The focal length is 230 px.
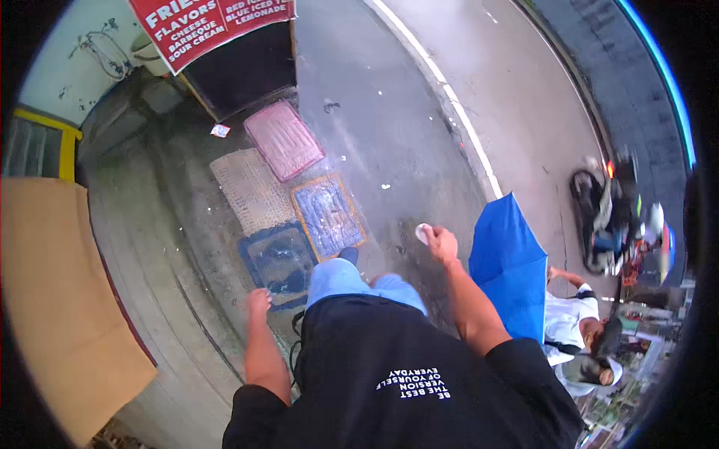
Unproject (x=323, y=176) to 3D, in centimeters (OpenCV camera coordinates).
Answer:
(-15.4, -26.7, 134.3)

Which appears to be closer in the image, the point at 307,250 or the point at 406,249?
the point at 307,250

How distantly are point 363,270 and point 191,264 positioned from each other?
3.438ft

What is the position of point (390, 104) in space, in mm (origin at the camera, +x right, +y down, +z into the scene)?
(295, -854, 1507)

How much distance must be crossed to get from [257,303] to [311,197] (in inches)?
32.42

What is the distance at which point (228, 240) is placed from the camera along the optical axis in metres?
1.199

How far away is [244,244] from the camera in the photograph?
122.8 centimetres

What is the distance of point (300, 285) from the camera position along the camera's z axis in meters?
1.285

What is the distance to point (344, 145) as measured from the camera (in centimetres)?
136.8

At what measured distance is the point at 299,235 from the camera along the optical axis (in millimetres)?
1287

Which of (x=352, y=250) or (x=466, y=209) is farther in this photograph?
(x=466, y=209)

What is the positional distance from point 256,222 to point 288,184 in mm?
285

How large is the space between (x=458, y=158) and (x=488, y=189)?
17.22 inches

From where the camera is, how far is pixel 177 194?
1121mm

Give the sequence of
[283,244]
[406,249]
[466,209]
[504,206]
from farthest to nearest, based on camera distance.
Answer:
[466,209] > [406,249] > [283,244] > [504,206]

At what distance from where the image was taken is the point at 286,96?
1.282 m

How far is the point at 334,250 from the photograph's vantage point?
132.1 cm

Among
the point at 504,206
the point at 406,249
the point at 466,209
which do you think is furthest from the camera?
the point at 466,209

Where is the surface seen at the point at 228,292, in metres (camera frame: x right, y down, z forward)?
(-0.708, 0.413, 1.173)

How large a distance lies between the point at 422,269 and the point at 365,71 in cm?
149.6

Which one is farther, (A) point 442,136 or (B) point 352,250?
(A) point 442,136

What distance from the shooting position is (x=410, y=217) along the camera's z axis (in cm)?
145.1

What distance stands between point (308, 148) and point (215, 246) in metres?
0.810
